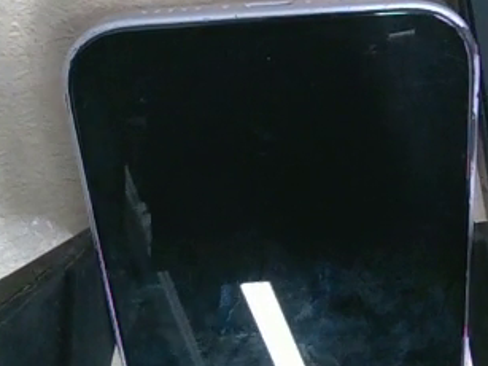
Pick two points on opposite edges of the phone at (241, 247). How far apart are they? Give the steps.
True size: about 7.0 cm
Endpoints: (98, 250), (467, 244)
Size in pixels = sqrt((467 - 98)^2 + (250 - 244)^2) = 369 px
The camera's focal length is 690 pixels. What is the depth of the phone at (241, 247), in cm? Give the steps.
Distance = focal length * true size / size in pixels = 690 * 7.0 / 369 = 13.1 cm
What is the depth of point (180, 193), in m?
0.126
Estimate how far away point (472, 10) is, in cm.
13.8
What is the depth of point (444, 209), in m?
0.132
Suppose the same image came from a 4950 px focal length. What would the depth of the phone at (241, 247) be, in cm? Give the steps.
Distance = focal length * true size / size in pixels = 4950 * 7.0 / 369 = 93.9 cm
